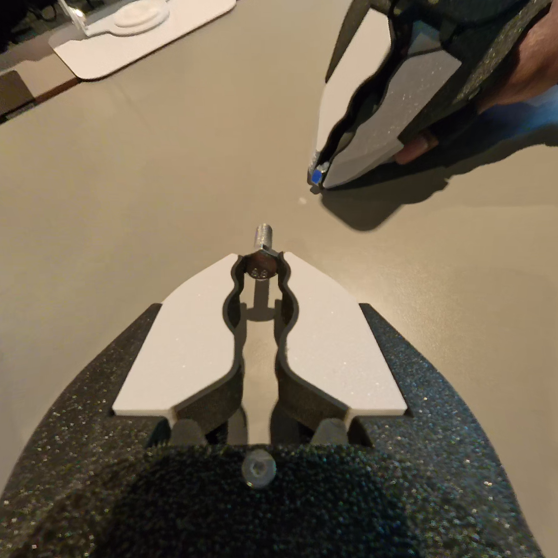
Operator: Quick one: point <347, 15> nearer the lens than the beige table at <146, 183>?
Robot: yes
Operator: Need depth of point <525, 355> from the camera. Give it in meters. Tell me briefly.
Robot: Point <525, 355> lies at roughly 0.152 meters from the camera.
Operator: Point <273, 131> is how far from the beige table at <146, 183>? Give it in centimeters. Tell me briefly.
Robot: The distance of the beige table at <146, 183> from point <273, 131> is about 12.0 centimeters.
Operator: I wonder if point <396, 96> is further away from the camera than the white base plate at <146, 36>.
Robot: no
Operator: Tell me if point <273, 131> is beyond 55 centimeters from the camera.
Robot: no
